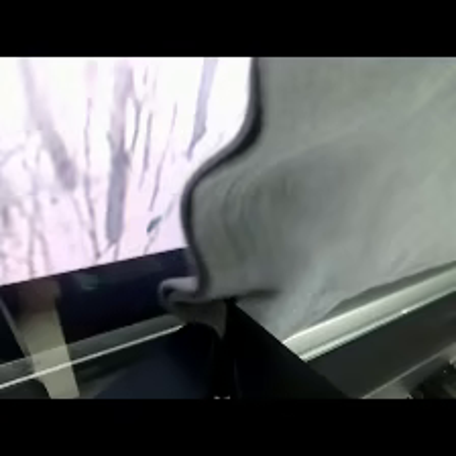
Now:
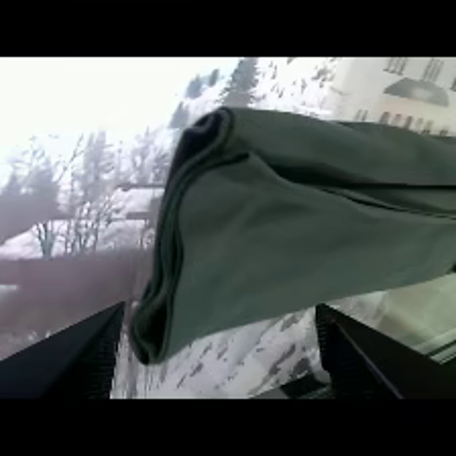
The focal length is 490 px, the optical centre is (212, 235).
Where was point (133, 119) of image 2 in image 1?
out of view
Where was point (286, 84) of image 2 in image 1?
out of view
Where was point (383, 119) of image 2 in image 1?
out of view
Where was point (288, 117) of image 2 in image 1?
out of view
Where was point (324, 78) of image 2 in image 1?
out of view
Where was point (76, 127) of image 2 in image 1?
out of view
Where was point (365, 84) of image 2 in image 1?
out of view
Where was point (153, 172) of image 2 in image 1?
out of view
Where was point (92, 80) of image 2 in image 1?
out of view
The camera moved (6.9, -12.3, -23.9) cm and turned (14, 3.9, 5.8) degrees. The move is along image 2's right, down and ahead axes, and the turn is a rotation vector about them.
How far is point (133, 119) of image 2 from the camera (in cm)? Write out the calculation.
Match in image 1: out of view, so can't triangulate
Depth by eye ≈ 25.1 cm
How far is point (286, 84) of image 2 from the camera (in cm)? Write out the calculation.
Match in image 1: out of view, so can't triangulate
Depth by eye ≈ 30.5 cm
